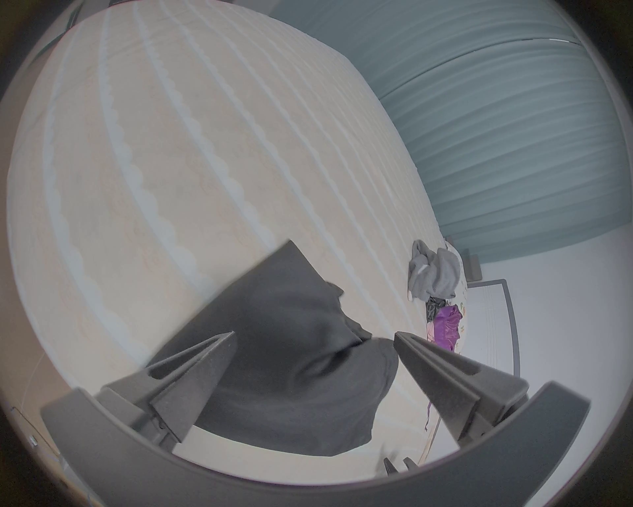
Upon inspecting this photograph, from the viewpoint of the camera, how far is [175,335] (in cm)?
10.1

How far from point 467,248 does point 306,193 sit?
1.839 m

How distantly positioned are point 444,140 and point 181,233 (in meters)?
1.581

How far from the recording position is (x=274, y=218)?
182 millimetres

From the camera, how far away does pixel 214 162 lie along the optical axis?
0.144m

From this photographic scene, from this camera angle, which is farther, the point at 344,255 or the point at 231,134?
the point at 344,255

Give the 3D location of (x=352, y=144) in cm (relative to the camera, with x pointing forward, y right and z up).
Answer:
(34.8, 8.4, 25.2)

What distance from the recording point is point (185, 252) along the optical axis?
0.119m

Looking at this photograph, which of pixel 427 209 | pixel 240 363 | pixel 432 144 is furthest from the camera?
pixel 432 144

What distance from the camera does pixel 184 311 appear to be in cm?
11.0

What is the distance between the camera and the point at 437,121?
883 millimetres

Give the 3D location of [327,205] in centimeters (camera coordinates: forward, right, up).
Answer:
(24.5, 1.7, 7.2)

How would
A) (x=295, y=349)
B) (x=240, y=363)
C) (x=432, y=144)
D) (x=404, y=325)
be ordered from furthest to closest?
1. (x=432, y=144)
2. (x=404, y=325)
3. (x=295, y=349)
4. (x=240, y=363)

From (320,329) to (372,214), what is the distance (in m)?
0.251

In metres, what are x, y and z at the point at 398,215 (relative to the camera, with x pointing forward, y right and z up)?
(0.442, 0.229, 0.108)

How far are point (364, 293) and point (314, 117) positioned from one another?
1.093 ft

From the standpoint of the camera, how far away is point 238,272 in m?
0.147

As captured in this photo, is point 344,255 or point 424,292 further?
point 424,292

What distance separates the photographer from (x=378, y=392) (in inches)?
9.00

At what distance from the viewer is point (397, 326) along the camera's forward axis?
12.96 inches

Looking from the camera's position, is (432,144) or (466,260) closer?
(432,144)

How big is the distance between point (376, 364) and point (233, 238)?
274mm

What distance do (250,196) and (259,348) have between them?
0.148 meters
